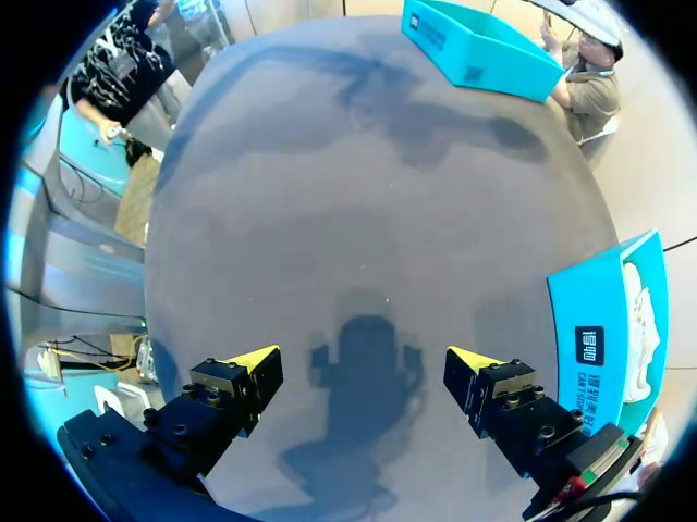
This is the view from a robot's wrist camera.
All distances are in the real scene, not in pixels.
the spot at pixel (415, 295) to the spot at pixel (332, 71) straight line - 18.4 inches
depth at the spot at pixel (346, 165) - 11.6 inches
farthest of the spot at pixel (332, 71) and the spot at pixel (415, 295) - The spot at pixel (332, 71)
